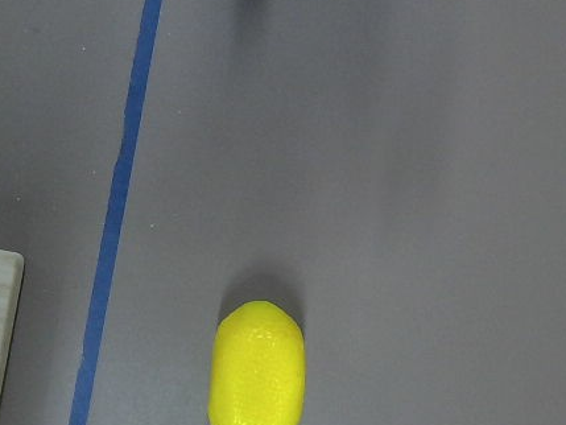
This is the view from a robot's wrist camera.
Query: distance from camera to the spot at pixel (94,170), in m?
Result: About 0.349 m.
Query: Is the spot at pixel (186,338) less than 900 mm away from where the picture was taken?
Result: yes
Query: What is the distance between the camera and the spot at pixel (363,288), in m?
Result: Somewhere near 0.365 m.
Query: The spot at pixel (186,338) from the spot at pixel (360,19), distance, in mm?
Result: About 216 mm, straight-line.
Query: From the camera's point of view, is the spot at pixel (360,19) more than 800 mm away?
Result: no
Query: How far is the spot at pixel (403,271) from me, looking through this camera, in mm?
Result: It's roughly 368 mm from the lens.
